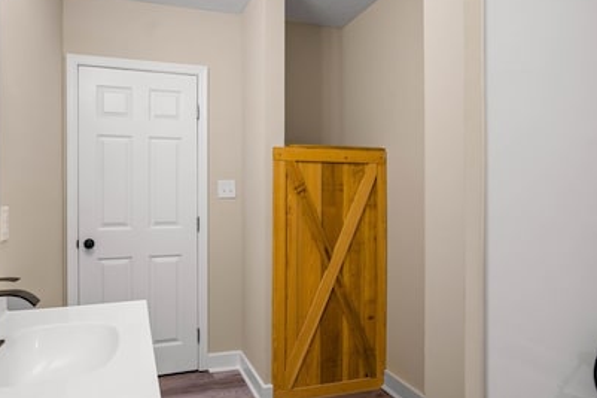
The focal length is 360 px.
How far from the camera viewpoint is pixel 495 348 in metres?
0.84

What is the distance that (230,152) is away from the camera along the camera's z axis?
265 cm

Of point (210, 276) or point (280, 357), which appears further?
point (210, 276)

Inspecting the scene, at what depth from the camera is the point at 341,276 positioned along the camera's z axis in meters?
2.41

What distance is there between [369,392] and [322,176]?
145 centimetres

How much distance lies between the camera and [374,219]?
2.53 m

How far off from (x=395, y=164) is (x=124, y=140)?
1.84m

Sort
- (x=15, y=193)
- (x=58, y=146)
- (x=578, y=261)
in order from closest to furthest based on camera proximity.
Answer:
(x=578, y=261) < (x=15, y=193) < (x=58, y=146)

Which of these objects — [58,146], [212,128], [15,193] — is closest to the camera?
[15,193]

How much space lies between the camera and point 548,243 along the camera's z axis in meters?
0.90

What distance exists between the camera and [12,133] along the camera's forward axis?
4.17ft

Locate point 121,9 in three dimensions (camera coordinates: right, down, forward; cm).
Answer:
(-123, -131, 234)

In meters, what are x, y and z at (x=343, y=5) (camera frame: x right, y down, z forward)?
(0.29, -1.39, 2.67)

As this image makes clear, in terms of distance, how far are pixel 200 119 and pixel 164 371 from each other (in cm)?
182

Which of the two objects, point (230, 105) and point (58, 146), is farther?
point (230, 105)

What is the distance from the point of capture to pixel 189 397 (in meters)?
2.22

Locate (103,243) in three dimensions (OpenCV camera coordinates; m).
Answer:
(-1.35, 0.31, 2.32)

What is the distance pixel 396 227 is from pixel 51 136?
2217 mm

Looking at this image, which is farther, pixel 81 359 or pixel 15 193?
pixel 15 193

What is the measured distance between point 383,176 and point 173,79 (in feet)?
5.28

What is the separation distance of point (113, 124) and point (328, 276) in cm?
176

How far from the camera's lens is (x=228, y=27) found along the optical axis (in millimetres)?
2643

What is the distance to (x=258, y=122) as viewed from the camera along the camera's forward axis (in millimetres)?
2314
